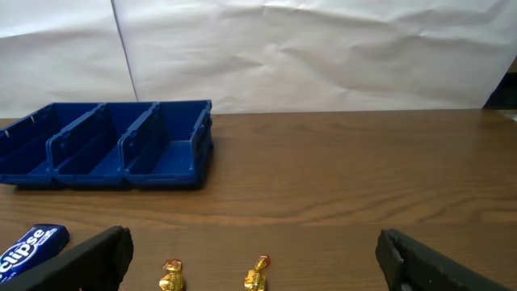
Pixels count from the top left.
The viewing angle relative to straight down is 60 degrees.
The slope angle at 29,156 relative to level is 87 degrees.
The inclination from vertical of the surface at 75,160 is 5 degrees.
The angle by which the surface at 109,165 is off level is 2 degrees.
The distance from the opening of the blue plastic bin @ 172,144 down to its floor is 7.8 cm.
